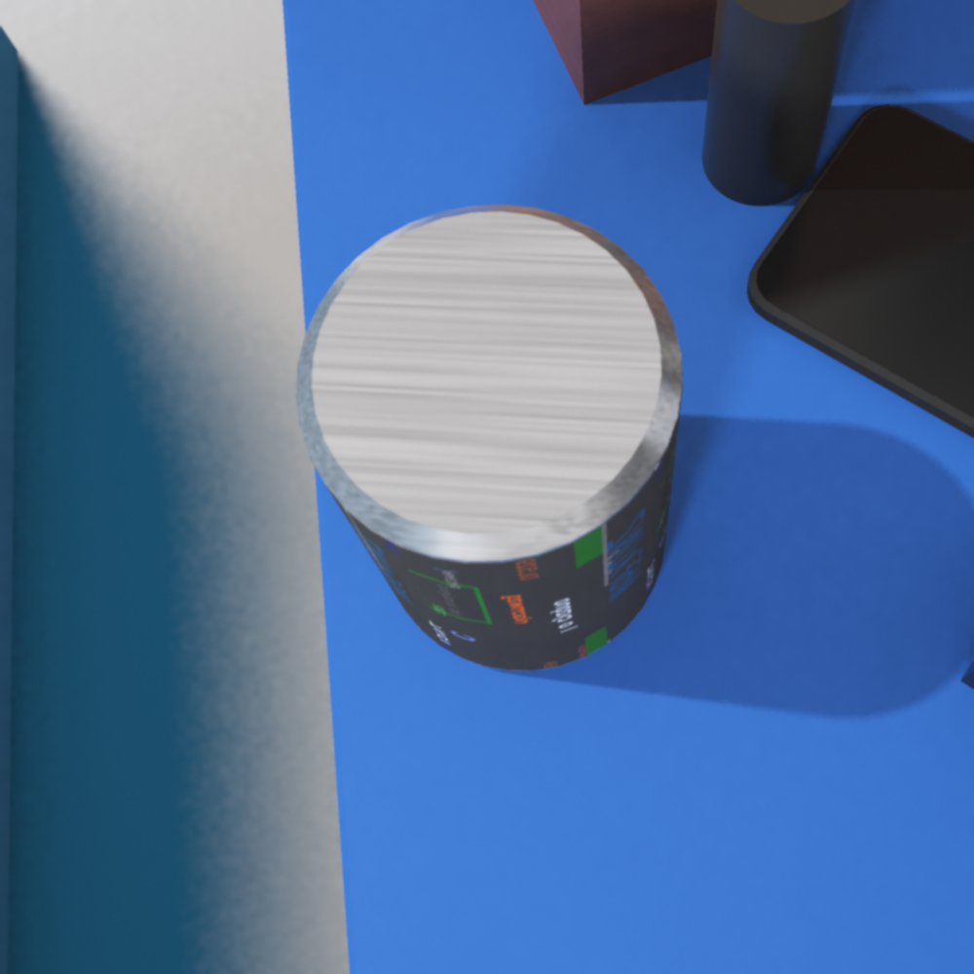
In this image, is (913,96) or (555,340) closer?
(555,340)

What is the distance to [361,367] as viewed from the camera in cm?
25.4

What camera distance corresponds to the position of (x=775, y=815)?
12.85 inches

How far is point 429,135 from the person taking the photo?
39.9 cm

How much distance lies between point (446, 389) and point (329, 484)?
0.028 m

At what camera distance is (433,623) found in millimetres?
313

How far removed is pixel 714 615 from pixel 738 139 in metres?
0.125

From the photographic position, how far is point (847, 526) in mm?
348

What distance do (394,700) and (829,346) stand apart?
0.486 ft

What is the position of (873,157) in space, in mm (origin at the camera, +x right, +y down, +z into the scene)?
(107, -92, 373)

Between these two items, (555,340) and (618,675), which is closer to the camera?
(555,340)

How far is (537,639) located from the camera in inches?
12.06

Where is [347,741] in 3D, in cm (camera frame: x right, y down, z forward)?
(-3.6, 6.5, 34.2)

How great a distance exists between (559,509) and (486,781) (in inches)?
4.64

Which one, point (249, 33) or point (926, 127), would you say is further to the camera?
point (249, 33)

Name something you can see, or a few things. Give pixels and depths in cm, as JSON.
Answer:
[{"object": "can", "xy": [500, 428], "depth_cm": 24.8}]

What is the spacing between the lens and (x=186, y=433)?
3.411 feet

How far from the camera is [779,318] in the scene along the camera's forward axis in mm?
362
